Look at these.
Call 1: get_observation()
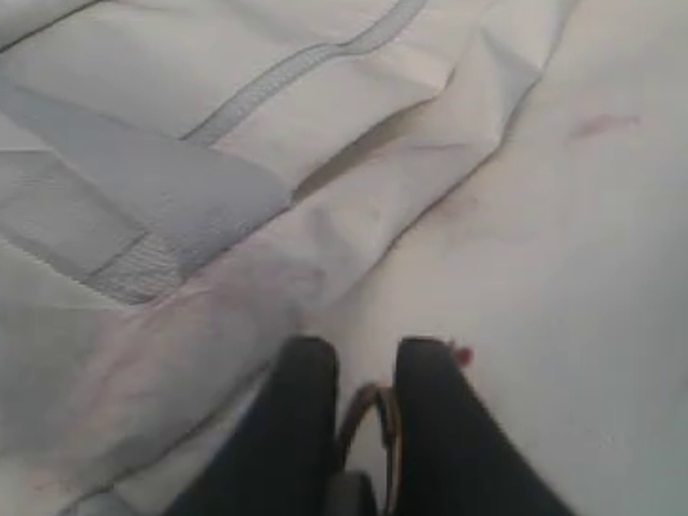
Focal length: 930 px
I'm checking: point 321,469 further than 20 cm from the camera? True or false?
false
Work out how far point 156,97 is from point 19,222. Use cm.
7.2 cm
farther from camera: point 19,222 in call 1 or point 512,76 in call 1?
point 512,76 in call 1
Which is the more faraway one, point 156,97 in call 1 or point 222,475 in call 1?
point 156,97 in call 1
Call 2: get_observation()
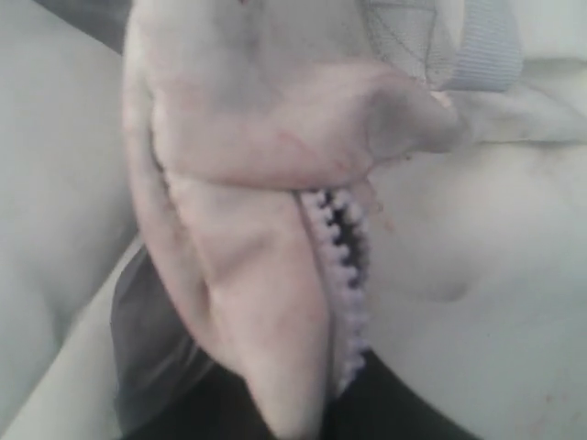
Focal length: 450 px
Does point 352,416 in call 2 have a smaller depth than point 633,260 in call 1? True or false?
true
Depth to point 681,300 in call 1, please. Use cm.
30.6 cm
